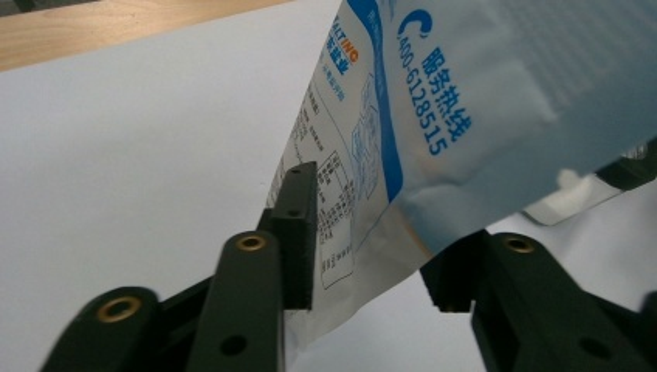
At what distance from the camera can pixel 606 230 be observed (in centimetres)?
29.8

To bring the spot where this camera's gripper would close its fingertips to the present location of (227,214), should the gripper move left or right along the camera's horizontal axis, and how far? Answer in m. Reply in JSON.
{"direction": "left", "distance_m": 0.073}

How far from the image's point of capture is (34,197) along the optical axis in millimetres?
184

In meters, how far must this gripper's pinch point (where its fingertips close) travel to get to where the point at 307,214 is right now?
0.04

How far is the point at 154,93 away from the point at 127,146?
0.05 meters

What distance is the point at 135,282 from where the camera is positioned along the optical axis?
6.93 inches

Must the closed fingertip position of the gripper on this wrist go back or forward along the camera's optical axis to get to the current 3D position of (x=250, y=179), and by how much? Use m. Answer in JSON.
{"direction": "forward", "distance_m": 0.116}

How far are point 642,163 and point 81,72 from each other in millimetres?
385

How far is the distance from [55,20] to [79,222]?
20.3 centimetres

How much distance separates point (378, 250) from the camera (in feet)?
0.29

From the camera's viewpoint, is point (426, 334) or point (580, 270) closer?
point (426, 334)

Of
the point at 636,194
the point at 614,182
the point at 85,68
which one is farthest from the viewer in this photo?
the point at 636,194

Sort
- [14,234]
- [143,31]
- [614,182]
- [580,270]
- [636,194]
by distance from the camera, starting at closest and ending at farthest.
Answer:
[14,234], [614,182], [580,270], [143,31], [636,194]

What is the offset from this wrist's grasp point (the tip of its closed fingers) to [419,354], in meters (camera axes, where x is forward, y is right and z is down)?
(0.085, 0.043, 0.097)

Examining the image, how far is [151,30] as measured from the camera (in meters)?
0.30

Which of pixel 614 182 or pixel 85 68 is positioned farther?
pixel 85 68

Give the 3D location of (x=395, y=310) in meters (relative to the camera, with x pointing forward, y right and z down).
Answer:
(0.207, 0.041, 0.077)

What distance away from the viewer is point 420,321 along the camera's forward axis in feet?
0.68

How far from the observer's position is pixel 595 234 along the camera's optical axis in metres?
0.29

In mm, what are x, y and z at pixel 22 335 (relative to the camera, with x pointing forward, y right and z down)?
(153, -140, 68)

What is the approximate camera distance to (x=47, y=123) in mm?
208

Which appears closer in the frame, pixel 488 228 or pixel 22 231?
pixel 22 231

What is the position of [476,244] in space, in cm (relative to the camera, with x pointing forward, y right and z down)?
(7.8, 3.5, 1.4)

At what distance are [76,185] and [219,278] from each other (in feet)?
0.60

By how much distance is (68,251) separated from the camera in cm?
17.5

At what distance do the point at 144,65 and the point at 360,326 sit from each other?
0.789 feet

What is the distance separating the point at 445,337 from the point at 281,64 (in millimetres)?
246
